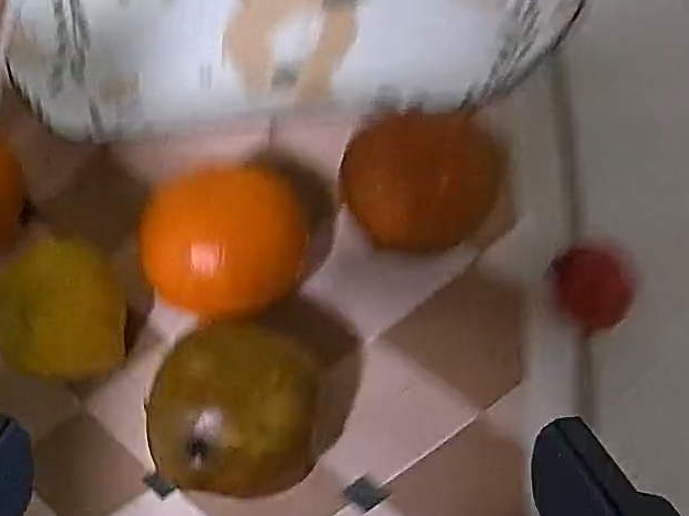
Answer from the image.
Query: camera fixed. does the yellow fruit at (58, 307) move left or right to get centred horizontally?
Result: Right
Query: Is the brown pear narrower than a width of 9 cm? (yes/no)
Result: Yes
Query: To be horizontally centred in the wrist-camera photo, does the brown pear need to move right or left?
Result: Right
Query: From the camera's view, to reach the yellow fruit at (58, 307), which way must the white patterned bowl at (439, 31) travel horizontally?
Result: Left
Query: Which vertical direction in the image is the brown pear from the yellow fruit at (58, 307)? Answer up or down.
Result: Down
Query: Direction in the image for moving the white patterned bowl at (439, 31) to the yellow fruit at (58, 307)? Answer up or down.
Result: Down
